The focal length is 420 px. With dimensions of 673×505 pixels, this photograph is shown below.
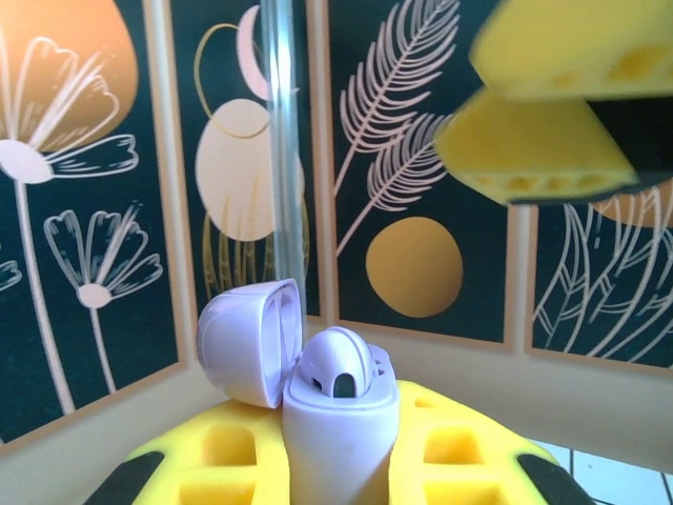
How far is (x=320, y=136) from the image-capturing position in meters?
0.781

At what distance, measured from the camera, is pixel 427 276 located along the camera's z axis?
724mm

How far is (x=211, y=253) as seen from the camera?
0.687 metres

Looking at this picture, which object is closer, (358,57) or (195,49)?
(195,49)

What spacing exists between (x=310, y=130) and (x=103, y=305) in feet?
1.540

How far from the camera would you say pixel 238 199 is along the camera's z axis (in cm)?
73.5

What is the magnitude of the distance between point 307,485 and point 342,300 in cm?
75.6

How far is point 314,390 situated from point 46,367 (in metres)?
0.533

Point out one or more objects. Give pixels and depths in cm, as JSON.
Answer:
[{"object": "open lilac case", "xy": [334, 437], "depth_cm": 6.2}]

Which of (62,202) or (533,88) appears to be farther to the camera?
(62,202)

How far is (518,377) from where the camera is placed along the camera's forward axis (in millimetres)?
670

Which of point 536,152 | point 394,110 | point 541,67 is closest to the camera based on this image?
point 541,67

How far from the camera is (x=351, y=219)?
0.779m

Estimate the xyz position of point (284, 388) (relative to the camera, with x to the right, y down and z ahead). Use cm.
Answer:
(-0.9, 2.3, 7.1)

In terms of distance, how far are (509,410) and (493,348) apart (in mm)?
106

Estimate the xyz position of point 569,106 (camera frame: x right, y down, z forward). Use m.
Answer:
(0.079, -0.050, 0.139)

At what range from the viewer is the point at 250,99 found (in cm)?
74.8

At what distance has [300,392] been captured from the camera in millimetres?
67
